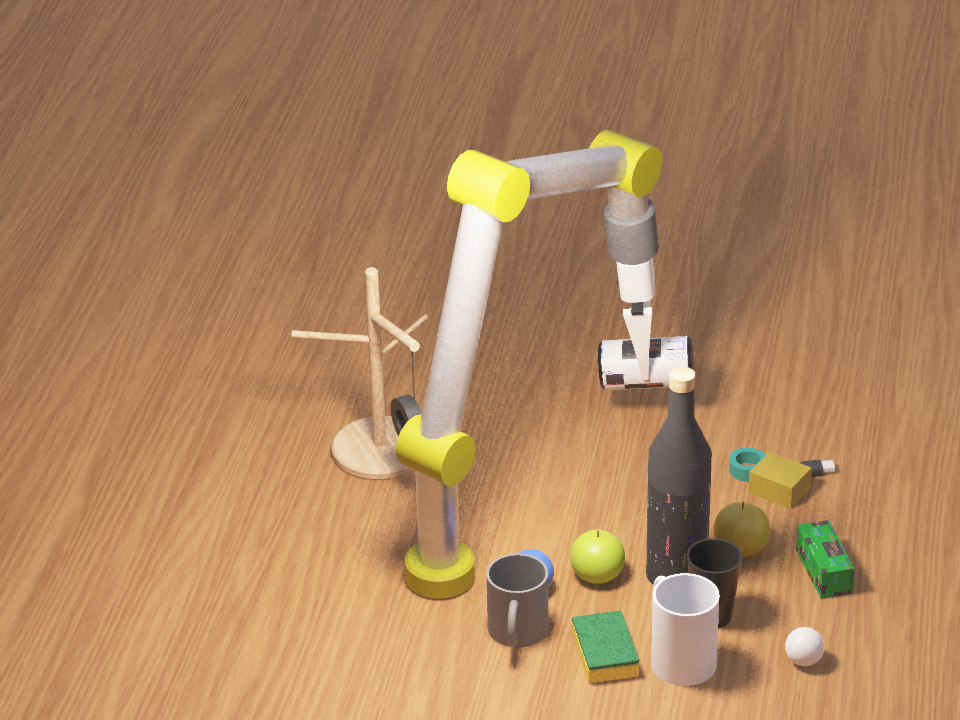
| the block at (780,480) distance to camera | 11.3 feet |
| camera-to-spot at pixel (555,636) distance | 10.7 feet |
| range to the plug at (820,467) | 11.5 feet |
